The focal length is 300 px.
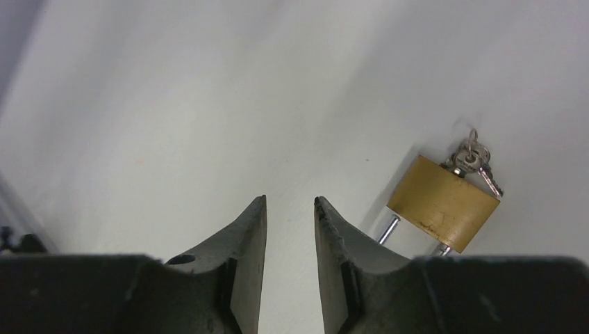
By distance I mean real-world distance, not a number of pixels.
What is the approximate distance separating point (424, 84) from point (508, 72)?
0.196ft

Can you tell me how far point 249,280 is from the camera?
9.0cm

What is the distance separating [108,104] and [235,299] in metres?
0.41

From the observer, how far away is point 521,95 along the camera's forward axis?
0.746 ft

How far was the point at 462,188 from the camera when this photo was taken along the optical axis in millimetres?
226

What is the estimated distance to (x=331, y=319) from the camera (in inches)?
3.49

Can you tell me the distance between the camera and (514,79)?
0.23 meters

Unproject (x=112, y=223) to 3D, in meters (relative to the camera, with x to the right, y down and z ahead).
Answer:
(-0.236, 0.072, 0.391)

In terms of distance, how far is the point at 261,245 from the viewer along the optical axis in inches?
4.81

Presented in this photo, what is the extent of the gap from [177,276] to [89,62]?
1.546ft

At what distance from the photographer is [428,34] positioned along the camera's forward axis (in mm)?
251

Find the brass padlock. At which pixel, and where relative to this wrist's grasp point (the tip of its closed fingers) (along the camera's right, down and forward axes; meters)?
[443,203], offset (0.118, 0.011, 0.082)

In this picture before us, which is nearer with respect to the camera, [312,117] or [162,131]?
[312,117]

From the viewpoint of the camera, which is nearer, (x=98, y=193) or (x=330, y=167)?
(x=330, y=167)

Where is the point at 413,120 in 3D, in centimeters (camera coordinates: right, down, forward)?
(10.3, -4.0, 25.6)

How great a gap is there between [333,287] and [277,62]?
0.26m

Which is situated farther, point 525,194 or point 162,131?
point 162,131

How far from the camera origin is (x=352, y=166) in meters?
0.28
